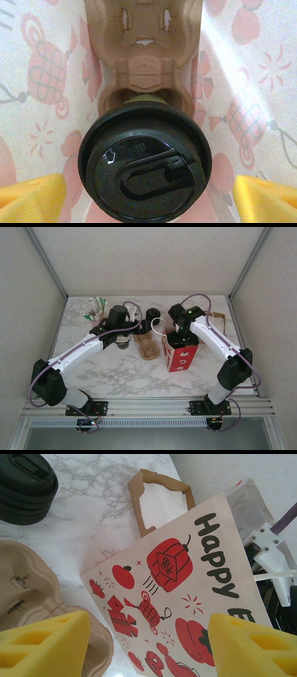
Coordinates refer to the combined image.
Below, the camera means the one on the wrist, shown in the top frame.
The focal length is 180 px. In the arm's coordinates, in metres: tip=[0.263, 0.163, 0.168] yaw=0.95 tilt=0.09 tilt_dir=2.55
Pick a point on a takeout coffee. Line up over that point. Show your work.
Takeout coffee: pixel (145, 162)
Where the gripper would land: (149, 169)
Error right in the image ≈ -0.003 m
Error up in the image ≈ 0.005 m
Image right, in the arm's axes = (cos(yaw), sin(yaw)) = (cos(0.95), sin(0.95)) = (0.582, 0.813)
Image up, in the arm's axes = (-sin(yaw), cos(yaw)) = (-0.813, 0.582)
Move = error right × image right + error up × image up = -0.003 × (0.582, 0.813) + 0.005 × (-0.813, 0.582) = (-0.006, 0.000) m
Target = tip + move = (0.263, 0.163) + (-0.006, 0.000) = (0.257, 0.163) m
Length of the move = √((-0.006)² + 0.000²) = 0.006 m
Lined up already (within 0.02 m)? 0.006 < 0.02, so yes
